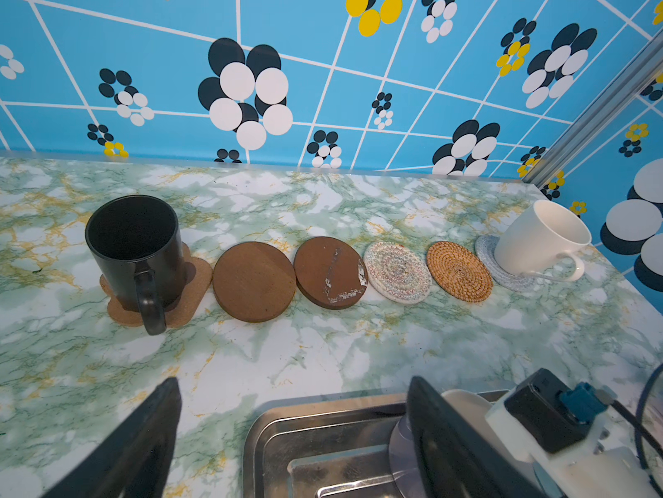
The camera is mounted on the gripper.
Q1. How wide is the plain dark-brown disc at (254, 281), so I know how far to open the claw? Measure in centimeters.
A1. Approximately 10.7 centimetres

Q2. How far is the plain dark-brown disc at (254, 281) away from the rattan disc at (458, 272)? Measure in centimeters.
A2. Approximately 32.6 centimetres

